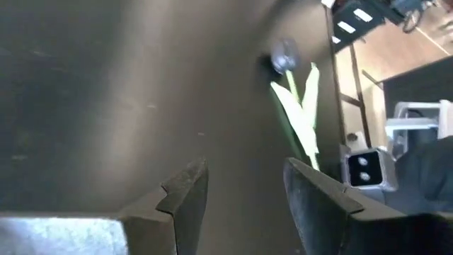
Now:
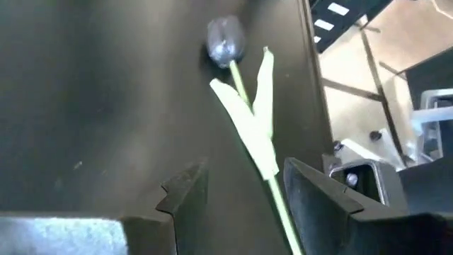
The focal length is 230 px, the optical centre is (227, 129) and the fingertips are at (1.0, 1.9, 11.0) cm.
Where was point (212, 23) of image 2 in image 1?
[278, 41]
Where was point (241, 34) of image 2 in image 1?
[297, 52]
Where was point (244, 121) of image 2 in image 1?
[295, 114]
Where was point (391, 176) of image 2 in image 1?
[391, 166]
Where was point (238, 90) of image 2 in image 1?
[291, 90]
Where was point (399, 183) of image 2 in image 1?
[395, 174]
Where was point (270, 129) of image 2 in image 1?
[314, 121]
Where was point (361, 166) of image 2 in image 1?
[368, 154]
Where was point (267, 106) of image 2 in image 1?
[313, 105]
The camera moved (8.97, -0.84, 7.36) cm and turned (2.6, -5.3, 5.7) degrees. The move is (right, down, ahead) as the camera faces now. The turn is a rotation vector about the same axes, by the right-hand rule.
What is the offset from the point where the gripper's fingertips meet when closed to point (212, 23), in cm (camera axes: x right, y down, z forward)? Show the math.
Same point in image 1: (278, 41)
Lens distortion: small
Without the rotation = (278, 41) rotated by (-2.6, 5.3, -5.7) degrees = (291, 45)
Disparity in x = 291 - 212 = 79 px
Pixels from centre = 291 - 227 = 64 px
Depth = (focal length * move right - pixels from centre * move ahead) / disparity = (230 * 8.97 - 64 * 7.36) / 79 = (2063.1 - 471.04) / 79 = 1592.06 / 79 = 20.2 cm
Right of the camera = (x - centre x) * depth / focal length = (212 - 227) * 20.2 / 230 = -1.3 cm
Down from the camera = (y - centre y) * depth / focal length = (23 - 129) * 20.2 / 230 = -9.3 cm
From the fingertips = (right, down, depth) - fingertips = (-1.3, -9.3, 20.2) - (1.0, 1.9, 11.0) = (-2.3, -11.2, 9.2) cm
Would the fingertips close on that exact spot? no
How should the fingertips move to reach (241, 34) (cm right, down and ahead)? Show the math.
Same point in image 1: (297, 52)
Lens distortion: small
Without the rotation = (297, 52) rotated by (-2.6, 5.3, -5.7) degrees = (312, 54)
Disparity in x = 312 - 241 = 71 px
Pixels from centre = 312 - 227 = 85 px
Depth = (focal length * move right - pixels from centre * move ahead) / disparity = (230 * 8.97 - 85 * 7.36) / 71 = (2063.1 - 625.6) / 71 = 1437.5 / 71 = 20.2 cm
Right of the camera = (x - centre x) * depth / focal length = (241 - 227) * 20.2 / 230 = 1.2 cm
Down from the camera = (y - centre y) * depth / focal length = (34 - 129) * 20.2 / 230 = -8.3 cm
From the fingertips = (right, down, depth) - fingertips = (1.2, -8.3, 20.2) - (1.0, 1.9, 11.0) = (0.2, -10.2, 9.2) cm
Would the fingertips close on that exact spot? no
